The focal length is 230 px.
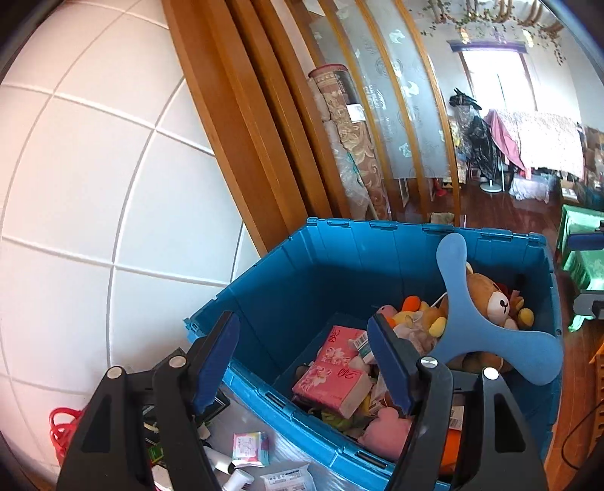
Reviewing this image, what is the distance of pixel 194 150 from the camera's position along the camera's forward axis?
630mm

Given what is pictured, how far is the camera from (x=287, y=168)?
736mm

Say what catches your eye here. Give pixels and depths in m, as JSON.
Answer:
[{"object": "light blue three-armed boomerang", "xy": [471, 325], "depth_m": 0.220}, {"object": "blue crate", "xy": [302, 264], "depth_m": 0.589}, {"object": "brown teddy bear", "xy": [490, 298], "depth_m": 0.226}]

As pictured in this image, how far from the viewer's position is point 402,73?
86.3 centimetres

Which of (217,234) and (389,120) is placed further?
(389,120)

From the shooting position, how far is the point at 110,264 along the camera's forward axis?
475 mm

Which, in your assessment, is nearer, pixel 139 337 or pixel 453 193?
pixel 139 337

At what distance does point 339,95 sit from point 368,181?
451 millimetres

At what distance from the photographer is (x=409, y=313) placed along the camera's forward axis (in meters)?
0.354

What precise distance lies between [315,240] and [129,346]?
634 mm

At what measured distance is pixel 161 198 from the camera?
0.575 meters

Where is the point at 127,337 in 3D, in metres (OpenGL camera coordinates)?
(-0.509, -0.239, -0.508)

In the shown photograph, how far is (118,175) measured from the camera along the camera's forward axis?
1.525ft

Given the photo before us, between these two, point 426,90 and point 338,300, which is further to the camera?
point 426,90

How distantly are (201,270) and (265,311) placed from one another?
1.021ft

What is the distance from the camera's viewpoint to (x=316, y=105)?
2.688 feet

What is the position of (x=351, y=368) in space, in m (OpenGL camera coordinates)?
(0.087, -0.194, -0.361)

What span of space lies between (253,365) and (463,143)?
368.7 centimetres
